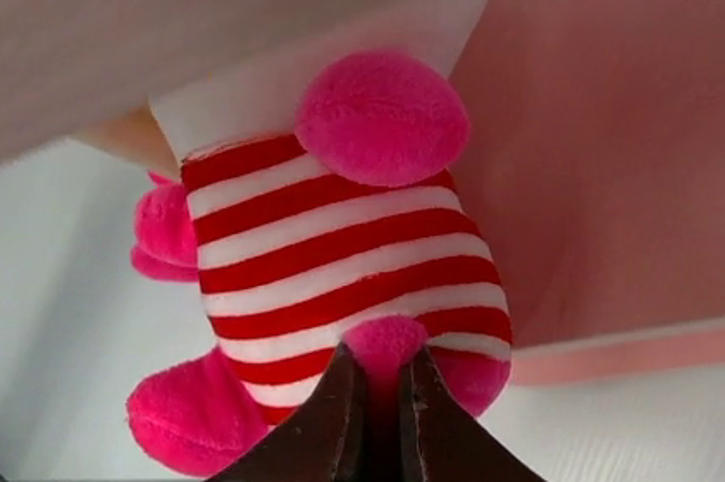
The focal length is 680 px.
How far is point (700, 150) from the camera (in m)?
0.17
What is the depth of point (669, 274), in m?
0.17
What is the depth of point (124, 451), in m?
0.51
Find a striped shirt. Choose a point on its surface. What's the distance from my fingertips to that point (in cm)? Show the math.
Where the fingertips would meet: pixel (387, 355), depth ≈ 14.9 cm
Striped shirt: pixel (310, 253), depth ≈ 14.3 cm
Ahead = object depth − fingertip depth = 14.3 − 14.9 = -0.6 cm
Right of the fingertips ≈ -1.6 cm
Down from the fingertips ≈ -2.2 cm
Distance = √(ahead² + right² + down²) = √((-0.6)² + (-1.6)² + (-2.2)²) = 2.8 cm
